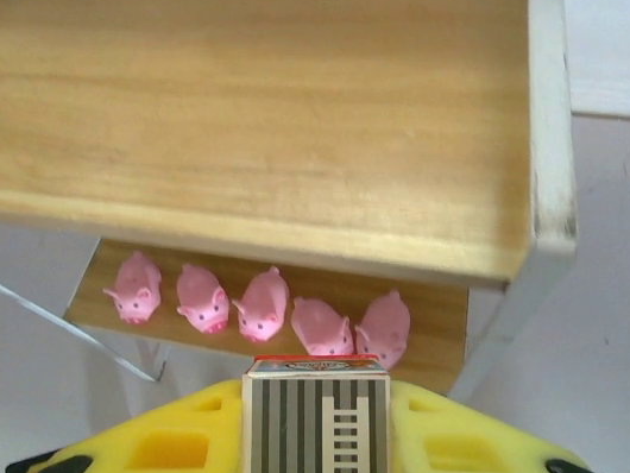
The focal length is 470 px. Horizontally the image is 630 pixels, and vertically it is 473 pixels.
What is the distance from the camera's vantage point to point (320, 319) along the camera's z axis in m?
0.30

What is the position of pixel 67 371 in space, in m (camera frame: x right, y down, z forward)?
(-0.267, 0.145, 0.497)

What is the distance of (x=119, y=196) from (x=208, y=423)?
127 mm

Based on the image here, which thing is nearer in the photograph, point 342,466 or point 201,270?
point 342,466

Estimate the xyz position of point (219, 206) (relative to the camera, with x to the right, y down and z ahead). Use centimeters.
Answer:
(-3.5, -1.1, 16.9)

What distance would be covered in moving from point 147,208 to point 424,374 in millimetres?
206

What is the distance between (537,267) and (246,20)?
171mm

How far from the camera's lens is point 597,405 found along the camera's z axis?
423mm

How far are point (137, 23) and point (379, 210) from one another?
0.16m

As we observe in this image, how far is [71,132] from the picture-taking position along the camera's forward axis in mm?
196

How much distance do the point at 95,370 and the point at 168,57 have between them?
39.7 centimetres

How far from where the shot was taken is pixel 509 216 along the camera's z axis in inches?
6.03

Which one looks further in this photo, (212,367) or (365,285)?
(212,367)

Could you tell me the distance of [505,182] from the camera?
16.0 cm

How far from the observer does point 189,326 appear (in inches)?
13.08

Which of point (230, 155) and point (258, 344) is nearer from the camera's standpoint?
point (230, 155)

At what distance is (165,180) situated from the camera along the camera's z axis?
0.582ft

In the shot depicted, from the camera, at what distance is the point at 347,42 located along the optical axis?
205mm

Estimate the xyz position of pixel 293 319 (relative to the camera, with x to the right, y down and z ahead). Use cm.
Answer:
(-1.5, 5.4, 30.8)

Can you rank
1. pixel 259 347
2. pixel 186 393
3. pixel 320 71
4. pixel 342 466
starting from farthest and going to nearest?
pixel 186 393 → pixel 259 347 → pixel 320 71 → pixel 342 466

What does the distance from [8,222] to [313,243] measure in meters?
0.13

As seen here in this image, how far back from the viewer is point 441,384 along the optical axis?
0.29 meters

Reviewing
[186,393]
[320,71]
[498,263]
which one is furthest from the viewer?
[186,393]
